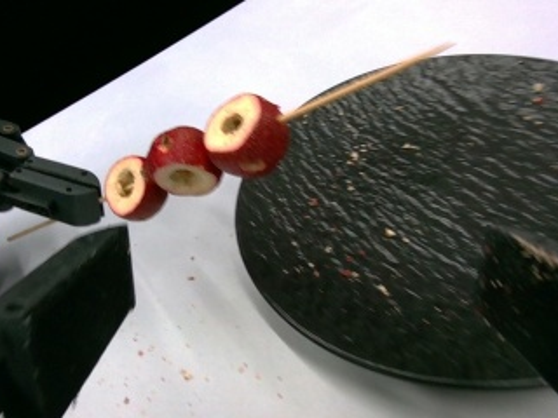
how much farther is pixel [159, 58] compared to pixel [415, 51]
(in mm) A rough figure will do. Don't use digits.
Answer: one hundred fifty-eight millimetres
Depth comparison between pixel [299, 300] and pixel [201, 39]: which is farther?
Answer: pixel [201, 39]
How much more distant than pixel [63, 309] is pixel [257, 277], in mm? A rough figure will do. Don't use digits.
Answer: one hundred fifteen millimetres
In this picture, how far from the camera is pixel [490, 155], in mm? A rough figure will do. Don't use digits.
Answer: two hundred one millimetres
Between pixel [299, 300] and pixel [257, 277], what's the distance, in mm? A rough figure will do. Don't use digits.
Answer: twenty-four millimetres
